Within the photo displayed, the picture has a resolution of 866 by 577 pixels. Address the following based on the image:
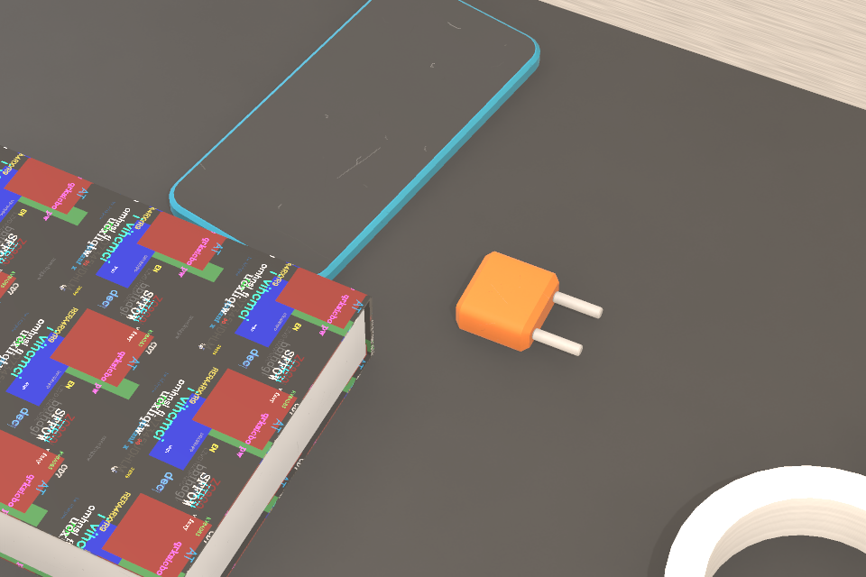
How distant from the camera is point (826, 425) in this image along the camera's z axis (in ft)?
2.685

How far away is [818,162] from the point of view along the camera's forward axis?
895 millimetres

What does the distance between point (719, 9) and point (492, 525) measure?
484 millimetres

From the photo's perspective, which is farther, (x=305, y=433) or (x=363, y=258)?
(x=363, y=258)

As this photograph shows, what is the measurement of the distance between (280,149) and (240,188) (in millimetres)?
25

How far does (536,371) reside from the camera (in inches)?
32.79

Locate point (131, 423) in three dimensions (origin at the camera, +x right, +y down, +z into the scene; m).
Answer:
(-0.103, 0.046, 0.776)

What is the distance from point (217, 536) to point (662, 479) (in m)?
0.160

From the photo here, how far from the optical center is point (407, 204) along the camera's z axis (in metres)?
0.882

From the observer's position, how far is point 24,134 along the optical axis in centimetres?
90.5

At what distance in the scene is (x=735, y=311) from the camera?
0.850m

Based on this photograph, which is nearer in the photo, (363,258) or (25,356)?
(25,356)

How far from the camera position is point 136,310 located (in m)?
0.806

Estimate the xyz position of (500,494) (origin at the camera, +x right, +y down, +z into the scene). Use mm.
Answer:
(24, 73, 800)

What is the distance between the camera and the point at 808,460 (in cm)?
80.9

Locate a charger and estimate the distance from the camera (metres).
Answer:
[515, 304], 0.834 metres

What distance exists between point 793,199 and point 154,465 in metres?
0.278

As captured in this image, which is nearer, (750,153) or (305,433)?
(305,433)
